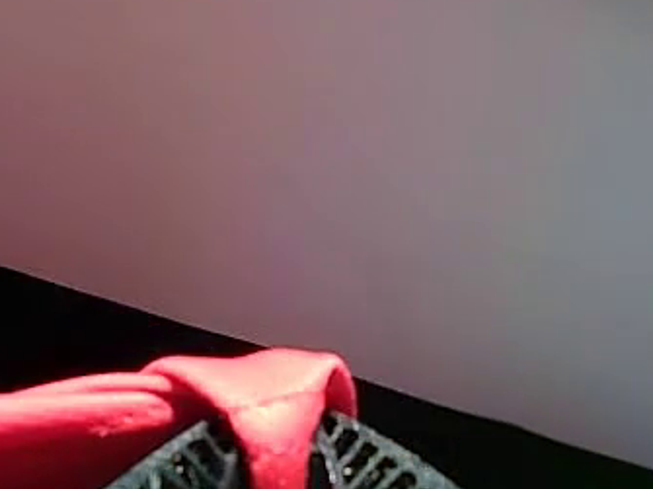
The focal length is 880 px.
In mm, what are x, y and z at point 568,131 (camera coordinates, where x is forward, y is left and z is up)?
(321, -87, 41)

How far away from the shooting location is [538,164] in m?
0.33

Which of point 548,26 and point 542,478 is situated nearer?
point 548,26

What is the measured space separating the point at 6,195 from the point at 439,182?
207 millimetres

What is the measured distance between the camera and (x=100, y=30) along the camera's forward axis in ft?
1.14

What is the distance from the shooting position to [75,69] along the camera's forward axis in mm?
363

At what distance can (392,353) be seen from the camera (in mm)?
421

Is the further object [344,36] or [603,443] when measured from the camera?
[603,443]

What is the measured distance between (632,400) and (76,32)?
0.29 m

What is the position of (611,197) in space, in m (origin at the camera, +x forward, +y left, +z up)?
(0.334, -0.107, 0.017)

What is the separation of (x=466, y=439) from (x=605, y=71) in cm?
19.2

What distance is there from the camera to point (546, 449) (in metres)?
0.42

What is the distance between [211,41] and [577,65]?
134 millimetres

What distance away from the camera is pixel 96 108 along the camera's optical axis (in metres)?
0.37

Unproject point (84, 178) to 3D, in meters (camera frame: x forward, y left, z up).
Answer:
(0.401, 0.109, 0.030)

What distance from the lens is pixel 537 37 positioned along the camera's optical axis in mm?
300

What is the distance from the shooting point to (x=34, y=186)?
1.351ft

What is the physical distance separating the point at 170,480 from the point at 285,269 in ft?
0.98

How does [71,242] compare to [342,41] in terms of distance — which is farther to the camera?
[71,242]

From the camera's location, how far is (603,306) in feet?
1.21

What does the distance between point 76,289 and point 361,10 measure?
21.4cm
